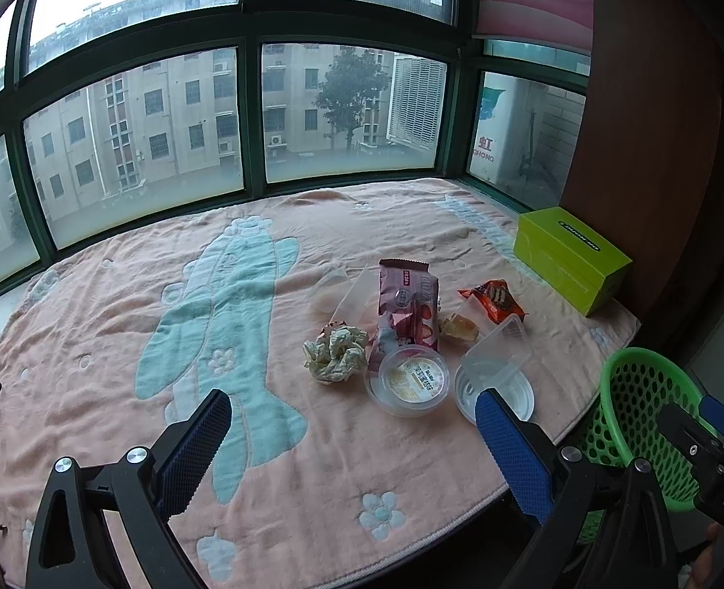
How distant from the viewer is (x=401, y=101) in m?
0.743

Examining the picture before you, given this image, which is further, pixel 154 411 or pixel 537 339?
pixel 537 339

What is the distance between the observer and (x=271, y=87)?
56.6 centimetres

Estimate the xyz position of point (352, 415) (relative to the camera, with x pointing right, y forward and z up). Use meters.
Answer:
(-0.008, 0.276, -0.117)

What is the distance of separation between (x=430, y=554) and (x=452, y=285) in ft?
1.199

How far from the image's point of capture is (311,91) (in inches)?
24.41

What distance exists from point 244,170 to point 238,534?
0.717 meters

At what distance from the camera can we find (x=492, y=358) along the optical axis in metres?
0.309

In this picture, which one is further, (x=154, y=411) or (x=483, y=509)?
(x=154, y=411)

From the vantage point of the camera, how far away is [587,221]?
0.486 m

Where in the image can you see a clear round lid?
(515,397)

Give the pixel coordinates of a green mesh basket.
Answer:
(645, 415)

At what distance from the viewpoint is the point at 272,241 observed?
52.9cm

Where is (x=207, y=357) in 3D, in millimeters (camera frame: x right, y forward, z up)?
(-182, 318, -73)

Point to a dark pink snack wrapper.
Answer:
(408, 300)

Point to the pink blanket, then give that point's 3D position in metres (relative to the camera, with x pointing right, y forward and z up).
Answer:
(107, 356), at (-0.342, 0.291, -0.080)

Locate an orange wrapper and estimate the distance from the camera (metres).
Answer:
[496, 300], 0.381 metres

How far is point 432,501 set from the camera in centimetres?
20.9

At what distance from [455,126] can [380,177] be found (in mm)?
306

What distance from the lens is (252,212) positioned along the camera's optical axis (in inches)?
24.54

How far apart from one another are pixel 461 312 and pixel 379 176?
1.892 ft

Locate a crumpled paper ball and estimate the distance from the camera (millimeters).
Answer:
[335,354], 289 millimeters

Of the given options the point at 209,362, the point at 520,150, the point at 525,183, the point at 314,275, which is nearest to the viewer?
the point at 209,362
